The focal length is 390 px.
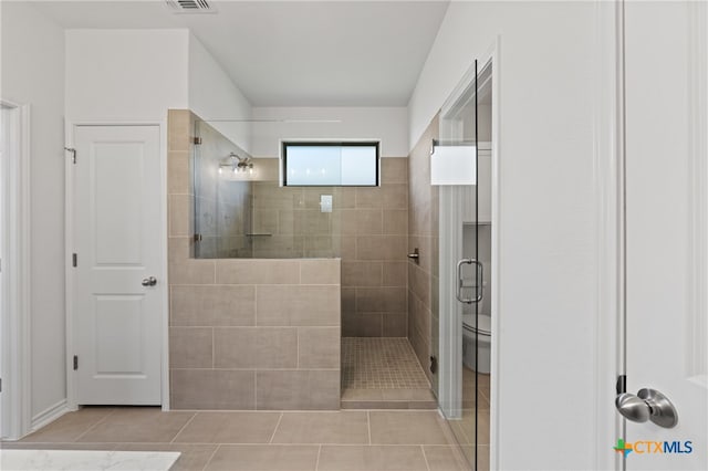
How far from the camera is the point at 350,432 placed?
8.05ft

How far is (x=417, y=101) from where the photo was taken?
3.72m

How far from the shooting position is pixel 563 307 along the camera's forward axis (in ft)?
3.69

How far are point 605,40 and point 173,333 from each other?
113 inches

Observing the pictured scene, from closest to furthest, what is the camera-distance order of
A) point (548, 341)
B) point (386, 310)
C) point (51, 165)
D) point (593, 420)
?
point (593, 420)
point (548, 341)
point (51, 165)
point (386, 310)

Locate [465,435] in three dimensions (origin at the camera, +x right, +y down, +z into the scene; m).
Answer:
(0.61, 1.10, 2.14)

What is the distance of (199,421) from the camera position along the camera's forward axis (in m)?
2.59

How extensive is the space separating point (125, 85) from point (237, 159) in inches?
35.5

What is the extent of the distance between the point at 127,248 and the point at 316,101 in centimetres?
252

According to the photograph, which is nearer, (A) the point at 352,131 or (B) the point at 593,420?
(B) the point at 593,420

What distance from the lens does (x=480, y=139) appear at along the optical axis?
1.89 metres

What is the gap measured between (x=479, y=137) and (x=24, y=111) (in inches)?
106

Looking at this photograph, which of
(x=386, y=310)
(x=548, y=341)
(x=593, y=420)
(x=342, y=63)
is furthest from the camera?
(x=386, y=310)

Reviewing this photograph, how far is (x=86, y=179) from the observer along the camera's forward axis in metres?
2.77

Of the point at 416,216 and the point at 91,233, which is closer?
the point at 91,233

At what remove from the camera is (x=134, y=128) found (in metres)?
2.77

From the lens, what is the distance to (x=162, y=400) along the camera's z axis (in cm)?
276

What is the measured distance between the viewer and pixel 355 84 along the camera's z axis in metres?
3.82

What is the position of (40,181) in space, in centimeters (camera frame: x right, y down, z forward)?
(-204, -35, 253)

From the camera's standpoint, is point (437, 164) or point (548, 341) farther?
point (437, 164)

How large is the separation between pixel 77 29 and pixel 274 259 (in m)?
2.13

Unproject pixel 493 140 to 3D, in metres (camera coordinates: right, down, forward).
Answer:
(0.59, -0.40, 1.65)

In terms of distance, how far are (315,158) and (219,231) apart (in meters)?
0.91
